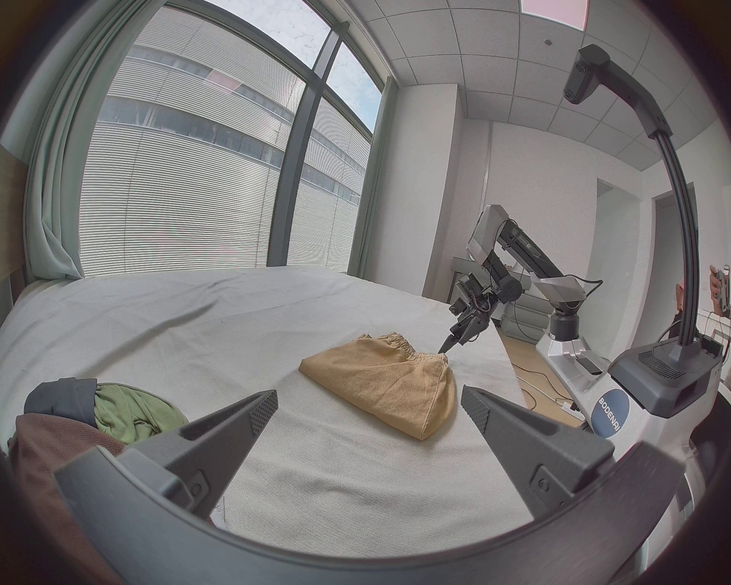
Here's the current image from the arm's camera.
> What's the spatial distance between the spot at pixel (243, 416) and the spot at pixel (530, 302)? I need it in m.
2.859 metres
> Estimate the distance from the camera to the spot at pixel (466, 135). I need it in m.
2.213 metres
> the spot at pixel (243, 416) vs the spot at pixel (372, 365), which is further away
The spot at pixel (372, 365)
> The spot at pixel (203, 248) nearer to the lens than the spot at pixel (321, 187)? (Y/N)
Y
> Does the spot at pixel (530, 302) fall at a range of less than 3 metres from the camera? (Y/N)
Y
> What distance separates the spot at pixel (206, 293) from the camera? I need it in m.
0.583 metres
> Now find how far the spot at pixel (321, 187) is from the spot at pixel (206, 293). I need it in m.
1.451 metres
